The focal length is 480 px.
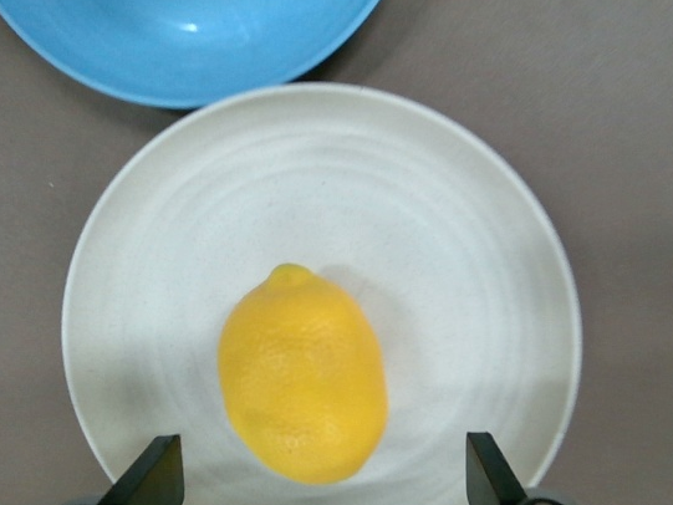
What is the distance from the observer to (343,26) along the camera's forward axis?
200 millimetres

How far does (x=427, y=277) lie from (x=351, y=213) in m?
0.045

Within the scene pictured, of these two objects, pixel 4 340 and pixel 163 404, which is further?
pixel 4 340

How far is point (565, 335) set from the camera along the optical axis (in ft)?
0.642

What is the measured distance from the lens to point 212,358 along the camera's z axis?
0.229 m

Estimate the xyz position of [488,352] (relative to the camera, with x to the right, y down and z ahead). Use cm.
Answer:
(6.8, 4.5, 21.2)

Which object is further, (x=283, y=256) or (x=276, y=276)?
(x=283, y=256)

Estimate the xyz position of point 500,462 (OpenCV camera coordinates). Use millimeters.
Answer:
(44, 56, 124)

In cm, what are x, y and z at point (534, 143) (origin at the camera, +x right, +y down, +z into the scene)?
(9.3, -5.1, 22.3)

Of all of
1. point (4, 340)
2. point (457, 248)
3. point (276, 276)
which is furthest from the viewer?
point (4, 340)

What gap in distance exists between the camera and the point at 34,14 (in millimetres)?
209

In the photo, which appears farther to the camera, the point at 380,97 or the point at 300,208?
the point at 300,208

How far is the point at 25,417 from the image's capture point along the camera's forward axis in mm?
253

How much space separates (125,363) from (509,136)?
20.6 cm

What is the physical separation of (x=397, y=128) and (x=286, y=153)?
49 millimetres

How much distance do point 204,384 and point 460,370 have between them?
0.120m

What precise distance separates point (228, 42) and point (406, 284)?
13.4 cm

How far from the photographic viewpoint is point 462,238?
8.25 inches

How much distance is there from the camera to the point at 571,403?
0.197m

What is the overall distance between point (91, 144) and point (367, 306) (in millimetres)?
154

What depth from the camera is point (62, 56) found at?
20.5cm

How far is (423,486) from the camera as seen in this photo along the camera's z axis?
0.218m

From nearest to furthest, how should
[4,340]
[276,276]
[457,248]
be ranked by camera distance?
1. [276,276]
2. [457,248]
3. [4,340]
